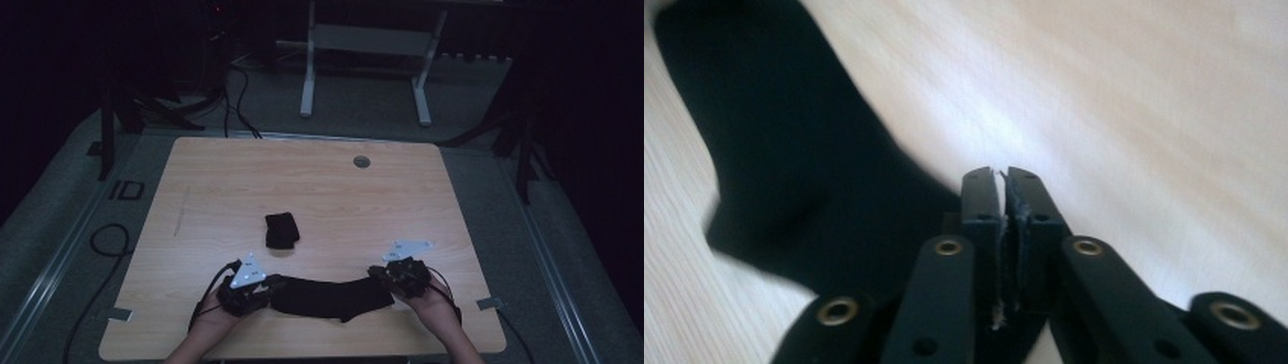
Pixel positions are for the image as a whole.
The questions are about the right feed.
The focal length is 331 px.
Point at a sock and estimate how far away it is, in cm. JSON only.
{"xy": [804, 175], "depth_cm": 16.1}
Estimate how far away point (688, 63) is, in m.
0.189
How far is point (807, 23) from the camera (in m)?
0.203
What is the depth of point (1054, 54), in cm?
19.1
